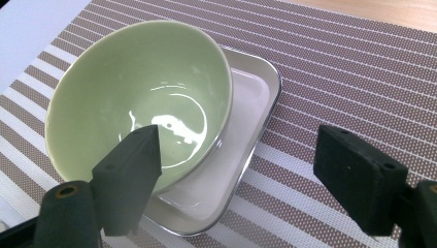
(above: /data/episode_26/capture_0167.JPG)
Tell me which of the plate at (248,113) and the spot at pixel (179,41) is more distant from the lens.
Looks like the plate at (248,113).
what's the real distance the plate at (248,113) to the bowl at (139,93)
Straight line: 3.8 in.
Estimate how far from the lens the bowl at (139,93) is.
Estimated at 7.7 in.
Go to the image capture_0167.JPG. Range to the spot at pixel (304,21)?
I'd estimate 8.7 in.
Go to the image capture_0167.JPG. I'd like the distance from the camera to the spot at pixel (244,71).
The camera is 8.1 in from the spot at pixel (244,71).
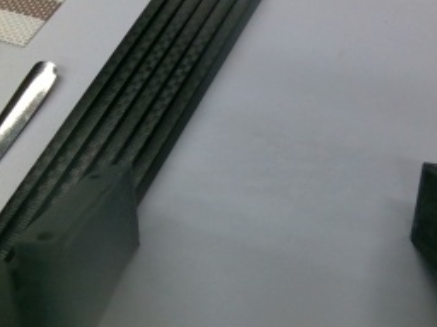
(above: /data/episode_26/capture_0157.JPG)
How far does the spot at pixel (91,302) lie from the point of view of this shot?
About 2.7 in.
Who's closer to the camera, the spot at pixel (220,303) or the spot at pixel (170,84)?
It's the spot at pixel (220,303).
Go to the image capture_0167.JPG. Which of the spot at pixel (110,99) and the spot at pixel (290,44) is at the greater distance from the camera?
The more distant is the spot at pixel (290,44).
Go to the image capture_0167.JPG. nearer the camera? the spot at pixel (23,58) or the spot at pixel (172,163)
The spot at pixel (172,163) is closest.
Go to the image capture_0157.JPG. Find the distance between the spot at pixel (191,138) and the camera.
Approximately 4.7 in.
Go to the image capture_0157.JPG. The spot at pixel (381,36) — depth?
It's roughly 5.4 in from the lens.
